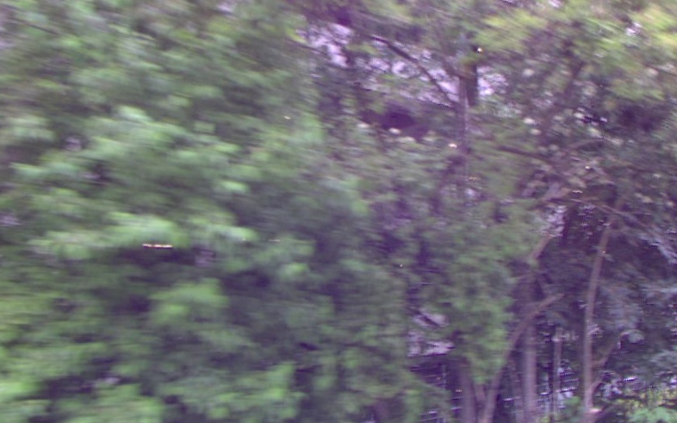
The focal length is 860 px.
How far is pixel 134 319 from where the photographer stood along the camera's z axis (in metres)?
5.41

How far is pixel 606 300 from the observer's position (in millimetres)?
8719

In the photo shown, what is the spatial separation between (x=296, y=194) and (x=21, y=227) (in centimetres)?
186

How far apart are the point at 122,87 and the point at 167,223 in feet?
3.56

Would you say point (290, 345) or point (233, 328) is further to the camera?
point (290, 345)

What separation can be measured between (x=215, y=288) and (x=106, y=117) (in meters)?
1.44

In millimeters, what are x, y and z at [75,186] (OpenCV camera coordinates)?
(-1708, -148, 5596)

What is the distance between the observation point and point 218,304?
5.60m

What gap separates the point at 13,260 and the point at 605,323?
19.0ft

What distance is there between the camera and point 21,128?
5141 mm

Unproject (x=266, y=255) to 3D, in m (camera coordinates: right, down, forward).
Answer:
(-0.44, 0.26, 5.26)

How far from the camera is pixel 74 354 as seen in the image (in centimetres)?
547

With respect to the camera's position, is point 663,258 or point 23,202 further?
point 663,258

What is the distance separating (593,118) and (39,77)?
6281 mm

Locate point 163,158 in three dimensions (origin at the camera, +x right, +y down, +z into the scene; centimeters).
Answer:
(-106, -30, 521)

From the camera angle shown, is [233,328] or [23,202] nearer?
[23,202]

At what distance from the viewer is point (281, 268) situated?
20.6 feet

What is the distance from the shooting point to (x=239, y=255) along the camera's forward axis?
17.4ft

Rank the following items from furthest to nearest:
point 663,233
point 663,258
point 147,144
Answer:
point 663,258 → point 663,233 → point 147,144

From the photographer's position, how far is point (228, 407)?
223 inches

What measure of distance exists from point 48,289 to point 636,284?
6608 mm

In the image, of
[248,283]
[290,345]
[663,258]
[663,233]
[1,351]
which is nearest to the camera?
[1,351]

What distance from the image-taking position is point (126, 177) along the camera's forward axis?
4899 millimetres
